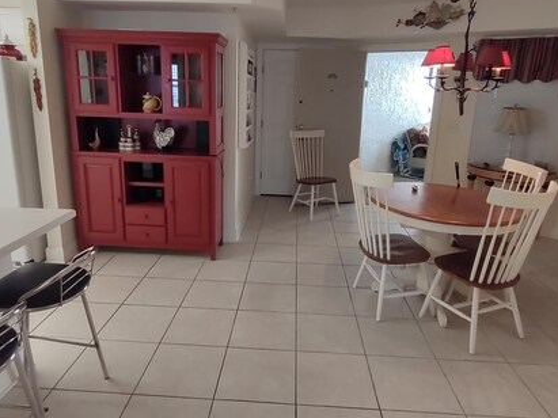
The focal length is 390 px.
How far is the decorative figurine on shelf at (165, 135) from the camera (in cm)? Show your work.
Edges: (160, 120), (160, 149)
Physical size ≈ 24.5 cm
Size in the image = 149 - 120 = 29 px
Distance from the camera = focal length * physical size / size in the image = 390 * 24.5 / 29 = 329.5 cm
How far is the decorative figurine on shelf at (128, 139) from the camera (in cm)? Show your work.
Edges: (129, 124), (129, 152)
Physical size ≈ 23.1 cm
Size in the image = 152 - 124 = 28 px
Distance from the camera = focal length * physical size / size in the image = 390 * 23.1 / 28 = 321.8 cm
